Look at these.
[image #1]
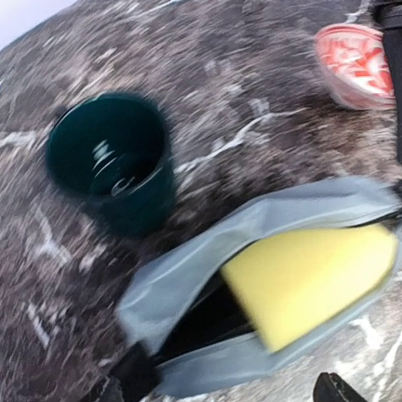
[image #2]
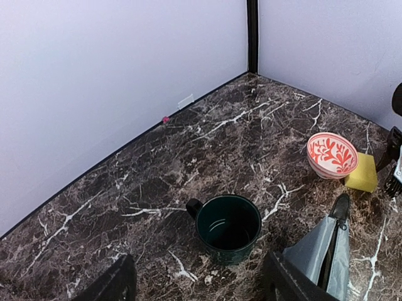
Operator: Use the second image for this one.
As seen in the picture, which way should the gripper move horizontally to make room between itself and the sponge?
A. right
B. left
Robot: B
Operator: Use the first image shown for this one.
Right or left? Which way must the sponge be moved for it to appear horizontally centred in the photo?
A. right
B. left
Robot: B
